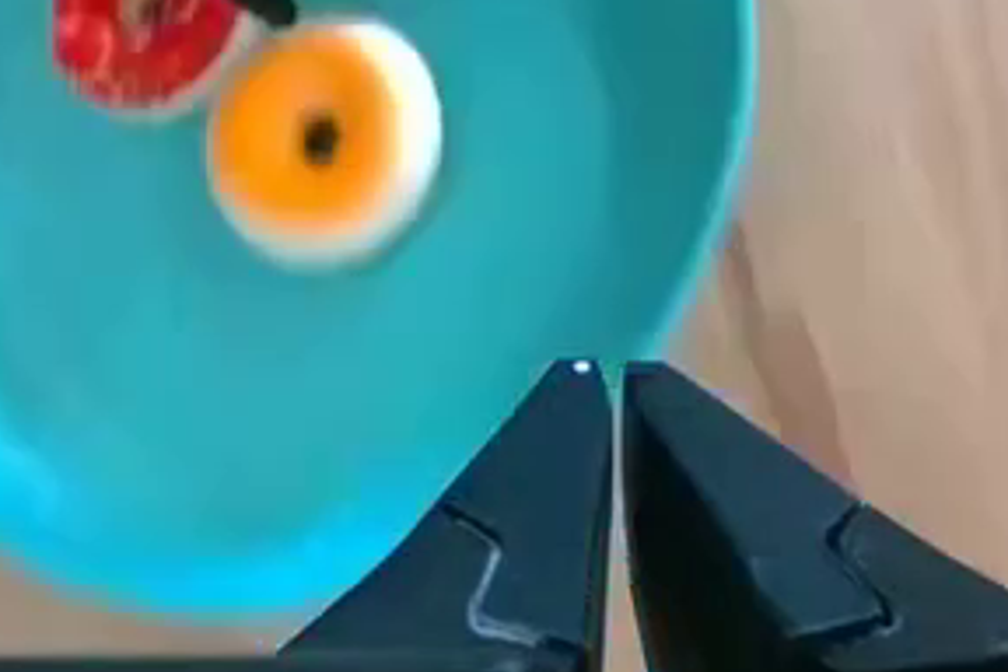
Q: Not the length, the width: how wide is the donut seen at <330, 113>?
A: 4.7 cm
